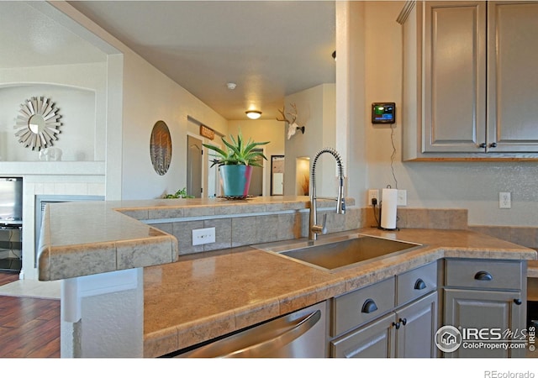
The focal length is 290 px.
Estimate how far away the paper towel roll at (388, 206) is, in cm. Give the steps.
Edges: (389, 188), (388, 229)
True size ≈ 28.8 cm
Apparent size = √((389 − 388)² + (229 − 188)²) = 41 px
Distance from the camera = focal length × true size / apparent size = 290 × 28.8 / 41 = 203.7 cm
